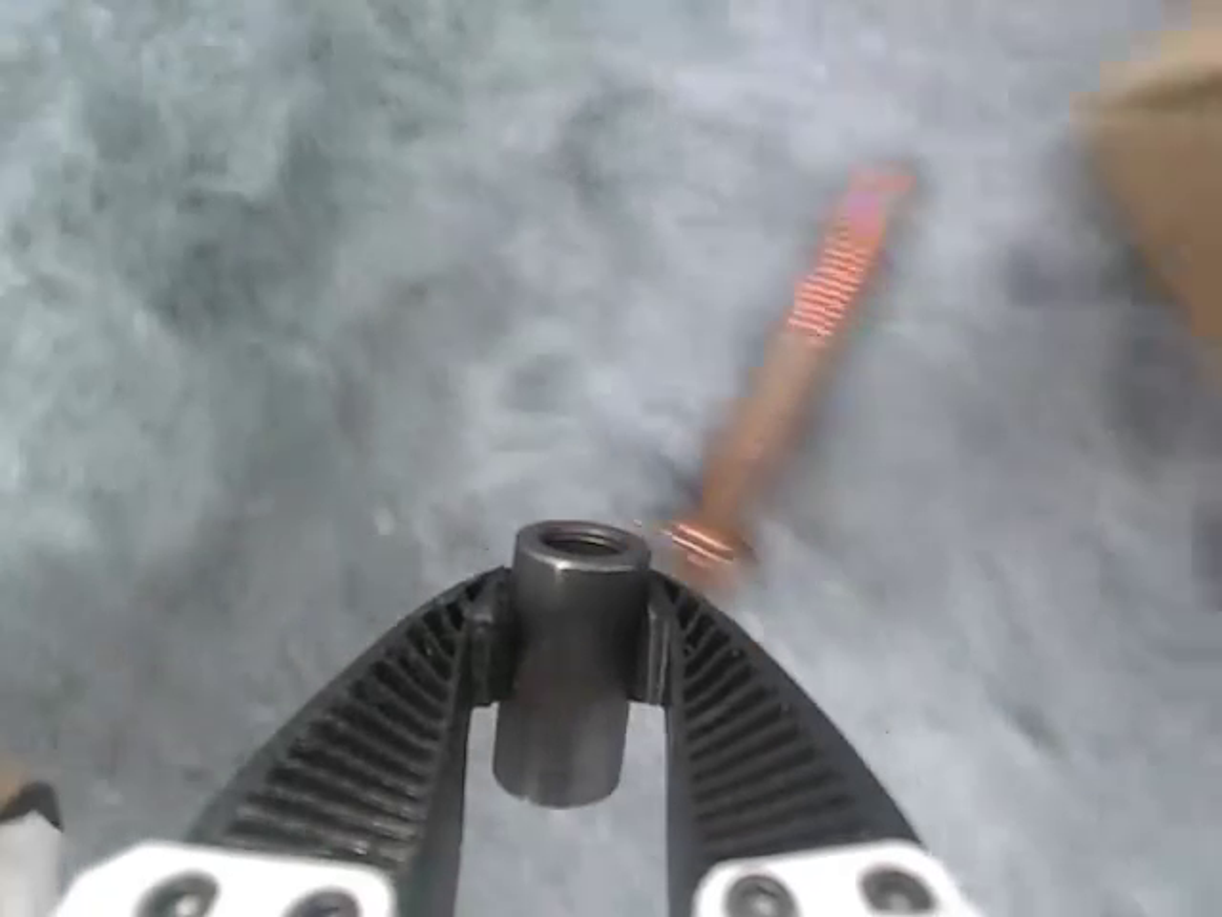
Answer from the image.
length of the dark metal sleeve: 1.6 in.
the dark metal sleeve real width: 0.7 in.
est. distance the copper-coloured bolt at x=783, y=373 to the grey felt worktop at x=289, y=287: 3.4 in.
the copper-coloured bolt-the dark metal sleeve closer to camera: The dark metal sleeve.
